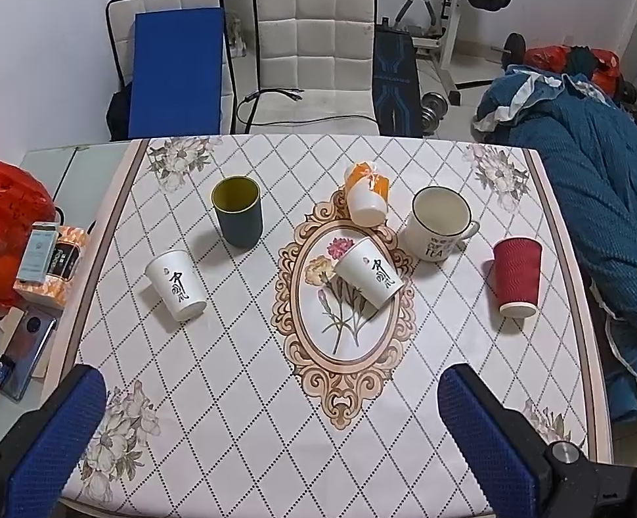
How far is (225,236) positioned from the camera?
615 mm

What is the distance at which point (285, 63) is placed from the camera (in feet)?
4.09

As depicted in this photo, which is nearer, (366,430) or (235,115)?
(366,430)

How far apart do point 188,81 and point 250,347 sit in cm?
90.0

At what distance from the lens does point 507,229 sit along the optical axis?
677 millimetres

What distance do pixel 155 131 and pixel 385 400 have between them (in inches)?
39.41

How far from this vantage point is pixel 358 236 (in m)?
0.66

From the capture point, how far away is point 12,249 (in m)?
0.54

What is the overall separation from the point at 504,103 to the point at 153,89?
1445 mm

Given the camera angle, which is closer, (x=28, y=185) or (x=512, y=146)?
(x=28, y=185)

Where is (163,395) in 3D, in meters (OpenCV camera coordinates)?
(-0.210, 0.190, 0.505)

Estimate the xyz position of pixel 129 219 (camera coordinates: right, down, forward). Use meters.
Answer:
(-0.331, -0.068, 0.654)

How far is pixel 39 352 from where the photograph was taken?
511 millimetres

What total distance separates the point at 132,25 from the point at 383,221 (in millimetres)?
1066

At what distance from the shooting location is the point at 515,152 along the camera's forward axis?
0.79m

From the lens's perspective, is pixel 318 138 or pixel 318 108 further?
pixel 318 108

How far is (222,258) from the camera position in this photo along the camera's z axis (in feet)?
2.04

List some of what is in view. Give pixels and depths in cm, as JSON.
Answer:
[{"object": "red paper cup", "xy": [516, 277], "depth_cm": 55.5}, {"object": "blue quilt", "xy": [616, 210], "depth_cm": 114.7}, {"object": "orange-white cup", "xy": [365, 193], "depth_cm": 61.9}, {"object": "white enamel mug", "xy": [437, 223], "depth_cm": 57.2}, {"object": "patterned table", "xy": [242, 433], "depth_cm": 48.7}, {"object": "dark green cup", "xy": [237, 211], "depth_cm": 55.5}]
